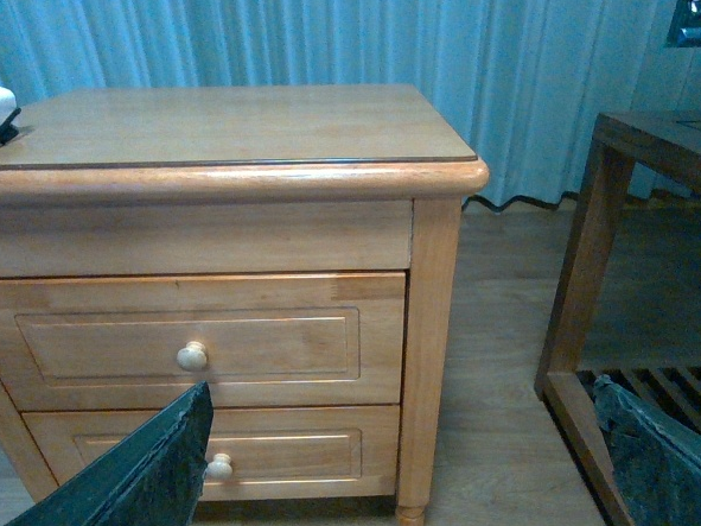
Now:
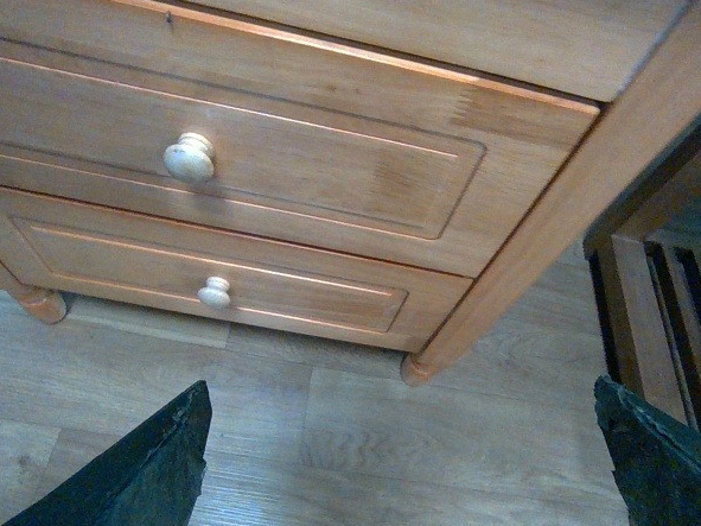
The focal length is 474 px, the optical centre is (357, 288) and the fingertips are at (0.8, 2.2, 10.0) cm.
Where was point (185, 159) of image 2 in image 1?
[189, 354]
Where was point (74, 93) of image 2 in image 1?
[124, 334]
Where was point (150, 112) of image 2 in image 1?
[167, 334]
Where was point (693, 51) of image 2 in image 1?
[430, 236]
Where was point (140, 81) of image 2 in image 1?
[162, 318]
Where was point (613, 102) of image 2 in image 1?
[409, 268]
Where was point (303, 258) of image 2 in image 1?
[277, 418]
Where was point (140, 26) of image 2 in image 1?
[163, 289]
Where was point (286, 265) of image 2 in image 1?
[267, 428]
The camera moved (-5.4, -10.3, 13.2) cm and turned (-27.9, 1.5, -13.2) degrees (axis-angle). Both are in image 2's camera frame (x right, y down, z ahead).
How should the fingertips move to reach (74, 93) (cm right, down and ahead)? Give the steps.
Same point in image 1: (124, 334)
Lens distortion: small
With the camera's turn undone = (124, 334) rotated by (27.9, -1.5, 13.2) degrees = (106, 28)
Parallax in y = 28 - 93 = -65 px
Pixels from centre = 28 - 288 = -260 px
Depth = (focal length * move down - pixels from centre * move ahead) / parallax = (474 * (-10.3) - (-260) * 13.2) / (-65) = (-4882.2 - (-3432)) / (-65) = -1450.2 / (-65) = 22.3 cm
Right of the camera ≈ -13.5 cm
Down from the camera ≈ -9.3 cm
From the fingertips = (right, down, depth) - fingertips = (-13.5, -9.3, 22.3) - (0.8, 2.2, 10.0) = (-14.3, -11.5, 12.3) cm
Is that point where the fingertips would close? no
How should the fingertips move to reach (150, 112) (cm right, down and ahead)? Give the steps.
Same point in image 1: (167, 334)
Lens distortion: small
With the camera's turn undone = (167, 334) rotated by (27.9, -1.5, 13.2) degrees = (155, 40)
Parallax in y = 40 - 112 = -72 px
Pixels from centre = 40 - 288 = -248 px
Depth = (focal length * move down - pixels from centre * move ahead) / parallax = (474 * (-10.3) - (-248) * 13.2) / (-72) = (-4882.2 - (-3273.6)) / (-72) = -1608.6 / (-72) = 22.3 cm
Right of the camera = (x - centre x) * depth / focal length = (150 - 357) * 22.3 / 474 = -9.7 cm
Down from the camera = (y - centre y) * depth / focal length = (112 - 288) * 22.3 / 474 = -8.3 cm
From the fingertips = (right, down, depth) - fingertips = (-9.7, -8.3, 22.3) - (0.8, 2.2, 10.0) = (-10.5, -10.5, 12.3) cm
Is that point where the fingertips would close? no
